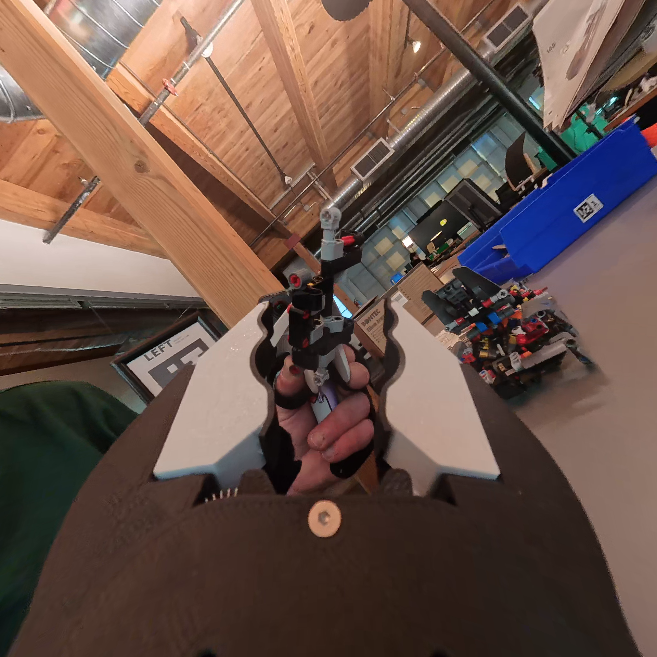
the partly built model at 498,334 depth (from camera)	0.33 m.
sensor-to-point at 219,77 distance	2.52 m.
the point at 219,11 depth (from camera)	2.18 m.
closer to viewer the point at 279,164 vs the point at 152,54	The point at 152,54.
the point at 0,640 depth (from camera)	0.18 m.
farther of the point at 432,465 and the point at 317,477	The point at 317,477.
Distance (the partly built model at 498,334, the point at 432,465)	0.32 m.
